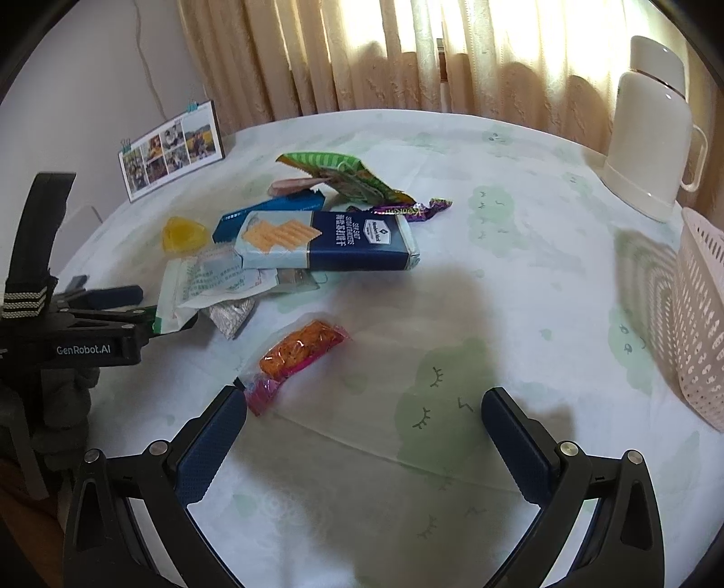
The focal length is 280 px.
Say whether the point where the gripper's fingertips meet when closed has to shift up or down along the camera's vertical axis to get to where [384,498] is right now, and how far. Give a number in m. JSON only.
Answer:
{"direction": "down", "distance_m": 0.043}

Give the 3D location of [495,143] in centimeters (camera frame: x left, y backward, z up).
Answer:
(-19.5, -32.5, 24.1)

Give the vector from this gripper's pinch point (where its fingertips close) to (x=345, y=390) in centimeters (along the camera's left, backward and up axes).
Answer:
(1.0, -0.1, -0.4)

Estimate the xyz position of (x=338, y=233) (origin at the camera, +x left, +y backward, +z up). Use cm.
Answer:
(1.6, -17.5, 4.7)

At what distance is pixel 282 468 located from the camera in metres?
0.108

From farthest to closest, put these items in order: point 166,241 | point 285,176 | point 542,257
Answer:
point 285,176 > point 166,241 > point 542,257

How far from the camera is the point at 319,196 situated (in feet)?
0.714

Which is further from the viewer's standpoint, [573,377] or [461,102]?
[461,102]

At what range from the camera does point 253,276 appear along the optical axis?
0.163 metres

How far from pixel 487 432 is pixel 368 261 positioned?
4.57 inches

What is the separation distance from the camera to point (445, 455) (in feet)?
0.339

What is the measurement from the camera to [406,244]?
17.4 cm

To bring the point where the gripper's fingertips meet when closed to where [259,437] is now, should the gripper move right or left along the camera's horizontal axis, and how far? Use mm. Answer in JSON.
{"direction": "left", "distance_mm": 51}

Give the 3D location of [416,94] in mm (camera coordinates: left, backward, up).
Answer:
(-165, -667, 654)

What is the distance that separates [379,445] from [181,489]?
83 millimetres

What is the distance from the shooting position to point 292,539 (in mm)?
85

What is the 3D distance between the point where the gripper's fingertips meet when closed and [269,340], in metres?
0.065

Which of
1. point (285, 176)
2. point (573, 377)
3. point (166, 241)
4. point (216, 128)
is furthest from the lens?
point (216, 128)

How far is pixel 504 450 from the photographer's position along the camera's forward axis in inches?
3.28

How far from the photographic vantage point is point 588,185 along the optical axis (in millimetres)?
241

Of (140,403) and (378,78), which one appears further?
(378,78)

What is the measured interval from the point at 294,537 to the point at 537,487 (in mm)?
97

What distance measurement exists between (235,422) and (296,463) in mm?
34

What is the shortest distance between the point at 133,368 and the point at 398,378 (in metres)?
0.195

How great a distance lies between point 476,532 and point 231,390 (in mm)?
117

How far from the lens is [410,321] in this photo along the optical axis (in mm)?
152

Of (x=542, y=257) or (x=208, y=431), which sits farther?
(x=542, y=257)
